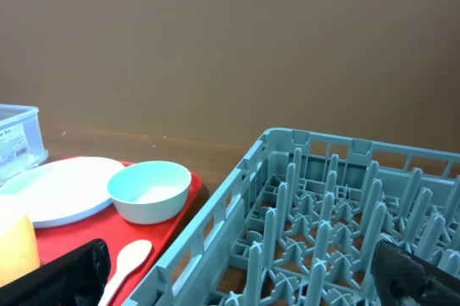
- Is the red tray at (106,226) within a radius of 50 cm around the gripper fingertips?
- Yes.
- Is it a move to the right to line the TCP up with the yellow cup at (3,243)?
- No.
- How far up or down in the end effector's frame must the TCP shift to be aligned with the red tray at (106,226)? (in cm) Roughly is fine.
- The up/down move of the end effector in its own frame that lines it up with the red tray at (106,226) is 18 cm down.
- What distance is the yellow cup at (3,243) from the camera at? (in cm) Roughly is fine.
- The yellow cup at (3,243) sits about 25 cm away.
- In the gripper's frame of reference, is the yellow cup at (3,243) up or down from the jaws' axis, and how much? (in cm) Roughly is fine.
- For the arm to point straight at the yellow cup at (3,243), its up/down shift in the tool frame is 11 cm down.
